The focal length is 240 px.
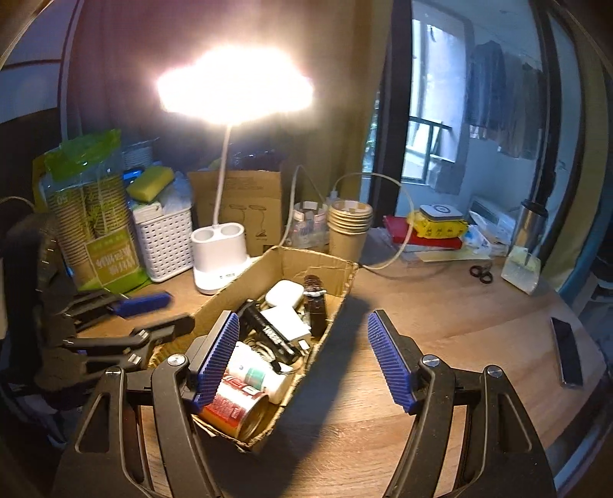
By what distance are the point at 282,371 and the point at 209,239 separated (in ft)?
0.792

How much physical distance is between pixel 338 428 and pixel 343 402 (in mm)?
31

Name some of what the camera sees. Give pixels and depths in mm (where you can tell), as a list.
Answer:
- brown-strapped watch (316, 306): 265 mm
- red can (233, 411): 146 mm
- black marker (270, 331): 240 mm
- white tube (256, 373): 198 mm
- open cardboard box (317, 263): 345 mm
- dark phone (566, 352)

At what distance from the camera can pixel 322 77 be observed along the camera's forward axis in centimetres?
37.0

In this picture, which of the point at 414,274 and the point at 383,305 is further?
the point at 414,274

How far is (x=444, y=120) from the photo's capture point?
5.856 ft

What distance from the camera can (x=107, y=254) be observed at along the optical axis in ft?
0.890

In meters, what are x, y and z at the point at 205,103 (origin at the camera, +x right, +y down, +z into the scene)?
(-0.095, -0.142, 0.181)

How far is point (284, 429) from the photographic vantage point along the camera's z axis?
7.26 inches

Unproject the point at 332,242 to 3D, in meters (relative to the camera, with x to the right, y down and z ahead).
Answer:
(0.050, -0.015, 0.404)

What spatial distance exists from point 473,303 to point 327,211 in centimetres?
31.3

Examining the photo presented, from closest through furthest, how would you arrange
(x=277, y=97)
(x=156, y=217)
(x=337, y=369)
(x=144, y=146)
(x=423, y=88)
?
(x=277, y=97) < (x=337, y=369) < (x=156, y=217) < (x=144, y=146) < (x=423, y=88)

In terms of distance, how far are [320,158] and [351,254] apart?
0.729 feet

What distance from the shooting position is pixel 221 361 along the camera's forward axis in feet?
0.278

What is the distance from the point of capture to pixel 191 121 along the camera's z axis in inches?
15.85

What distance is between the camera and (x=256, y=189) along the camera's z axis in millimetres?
372

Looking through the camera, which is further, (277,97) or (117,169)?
(117,169)

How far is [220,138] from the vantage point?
417 mm
